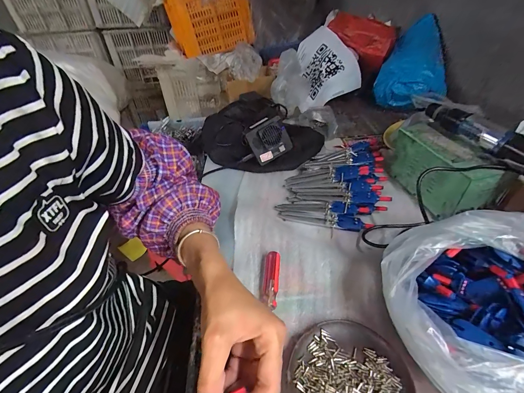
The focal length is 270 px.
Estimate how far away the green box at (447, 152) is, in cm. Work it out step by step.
Edges: (399, 128), (495, 197)
Physical size ≈ 20.3 cm
Size in the image = √((495 − 399)² + (197 − 128)²) = 118 px
Depth = focal length × physical size ÷ size in the image = 270 × 20.3 ÷ 118 = 46.4 cm
